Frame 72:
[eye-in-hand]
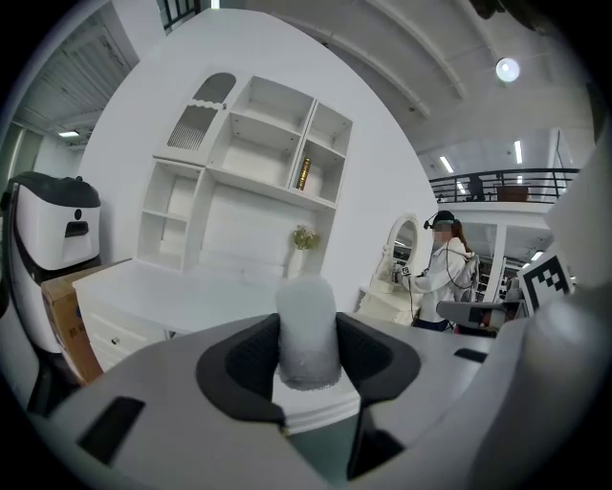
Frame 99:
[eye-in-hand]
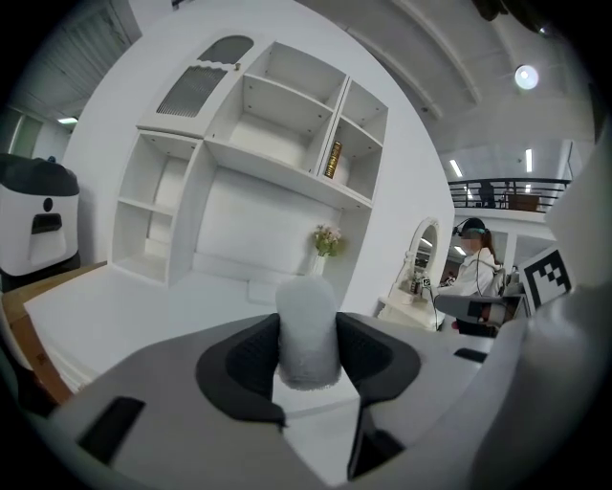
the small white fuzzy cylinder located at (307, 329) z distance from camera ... 97 mm.
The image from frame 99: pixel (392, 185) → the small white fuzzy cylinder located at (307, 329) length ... 1171 mm.
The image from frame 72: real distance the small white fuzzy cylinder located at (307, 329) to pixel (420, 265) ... 2117 mm.
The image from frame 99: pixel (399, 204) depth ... 997 mm.
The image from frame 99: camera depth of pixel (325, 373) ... 85 mm.
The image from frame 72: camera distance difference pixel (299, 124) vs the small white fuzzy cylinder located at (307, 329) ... 759 mm.
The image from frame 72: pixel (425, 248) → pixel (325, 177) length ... 1669 mm.
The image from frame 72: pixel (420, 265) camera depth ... 1597 mm.
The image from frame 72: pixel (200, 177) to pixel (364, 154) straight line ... 1237 mm.
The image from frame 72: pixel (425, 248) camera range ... 1612 mm.
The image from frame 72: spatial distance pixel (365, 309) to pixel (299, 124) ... 1579 mm.
